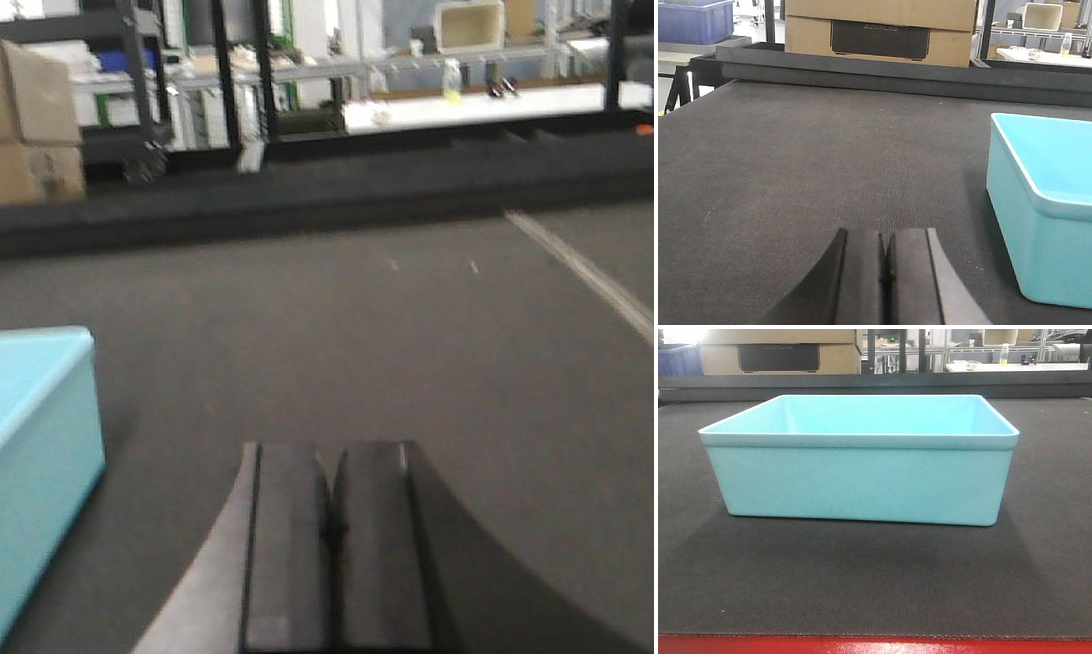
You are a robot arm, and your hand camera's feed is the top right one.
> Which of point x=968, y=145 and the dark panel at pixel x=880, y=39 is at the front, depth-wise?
The closer one is point x=968, y=145.
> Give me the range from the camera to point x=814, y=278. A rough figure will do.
I'd estimate 9cm.
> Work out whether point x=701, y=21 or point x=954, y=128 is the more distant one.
Probably point x=701, y=21.
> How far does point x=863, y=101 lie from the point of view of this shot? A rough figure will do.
Looks like 89cm.
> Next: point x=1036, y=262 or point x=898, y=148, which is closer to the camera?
Point x=1036, y=262 is nearer the lens.
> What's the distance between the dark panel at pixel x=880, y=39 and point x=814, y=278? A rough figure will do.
It's about 95cm.
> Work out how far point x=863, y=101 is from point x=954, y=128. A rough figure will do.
24cm
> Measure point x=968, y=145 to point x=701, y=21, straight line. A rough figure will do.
113cm or so.
